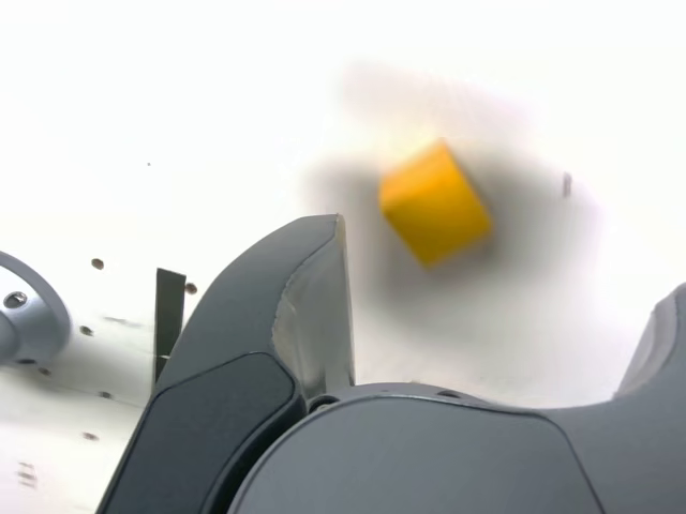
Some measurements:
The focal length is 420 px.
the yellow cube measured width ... 41 millimetres
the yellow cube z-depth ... 195 millimetres
